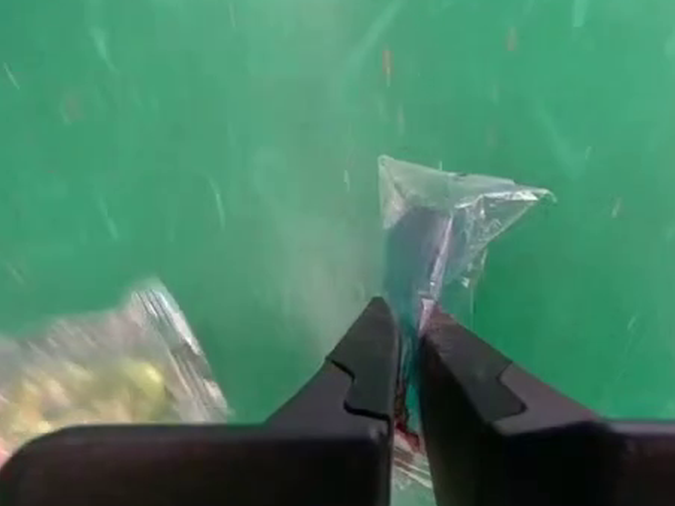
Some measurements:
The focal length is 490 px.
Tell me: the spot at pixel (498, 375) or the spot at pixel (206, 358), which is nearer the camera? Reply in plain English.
Comparing the spot at pixel (498, 375) and the spot at pixel (206, 358), the smaller distance from the camera belongs to the spot at pixel (498, 375).
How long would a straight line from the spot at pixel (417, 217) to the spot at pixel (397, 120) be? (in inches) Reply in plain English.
Going straight from the spot at pixel (417, 217) to the spot at pixel (397, 120) covers 1.0 in.
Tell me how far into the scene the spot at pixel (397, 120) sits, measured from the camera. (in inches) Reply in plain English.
The photo places the spot at pixel (397, 120) at a depth of 4.9 in.
